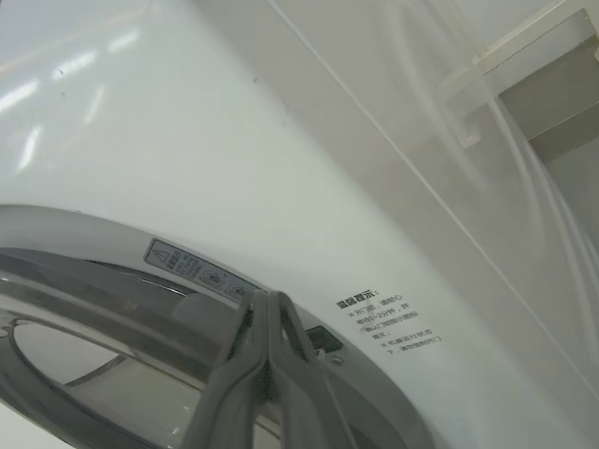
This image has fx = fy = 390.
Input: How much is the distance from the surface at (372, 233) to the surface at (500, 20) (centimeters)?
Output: Around 86.8 cm
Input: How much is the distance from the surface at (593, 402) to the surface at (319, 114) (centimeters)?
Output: Around 24.7 cm
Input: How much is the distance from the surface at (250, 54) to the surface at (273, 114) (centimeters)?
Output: Around 2.2 cm
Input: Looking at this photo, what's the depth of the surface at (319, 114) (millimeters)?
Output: Around 145 mm
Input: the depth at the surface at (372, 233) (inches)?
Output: Around 5.8 in
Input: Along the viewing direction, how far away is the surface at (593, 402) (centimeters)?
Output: Around 24.5 cm
